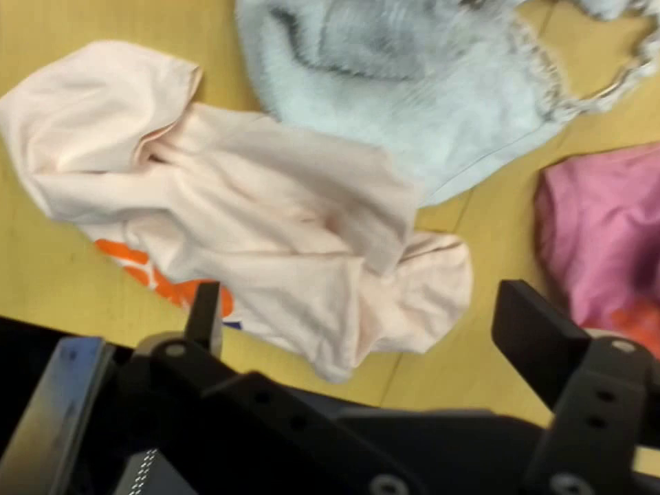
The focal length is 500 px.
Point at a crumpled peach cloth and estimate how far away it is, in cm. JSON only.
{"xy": [216, 192], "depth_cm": 35.6}
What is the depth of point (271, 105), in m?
0.32
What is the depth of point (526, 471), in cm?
7.4
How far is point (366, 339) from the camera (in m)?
0.37
